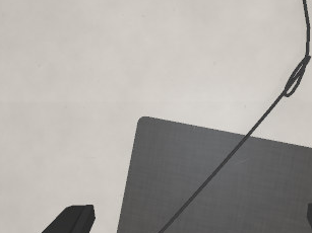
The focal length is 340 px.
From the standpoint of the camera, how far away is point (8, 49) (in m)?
0.428

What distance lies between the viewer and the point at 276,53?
359 millimetres

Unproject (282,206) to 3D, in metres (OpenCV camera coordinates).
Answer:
(0.139, 0.099, 0.357)

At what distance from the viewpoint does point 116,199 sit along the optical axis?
1.309 ft

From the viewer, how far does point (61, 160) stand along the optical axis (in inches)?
16.27

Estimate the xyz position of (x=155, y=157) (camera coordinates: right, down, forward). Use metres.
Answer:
(0.000, 0.047, 0.387)

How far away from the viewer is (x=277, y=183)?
358mm

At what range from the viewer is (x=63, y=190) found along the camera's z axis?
1.354 ft

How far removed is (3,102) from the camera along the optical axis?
42.9 centimetres

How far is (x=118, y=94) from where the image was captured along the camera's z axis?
39.8cm

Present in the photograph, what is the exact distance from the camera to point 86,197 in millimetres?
407
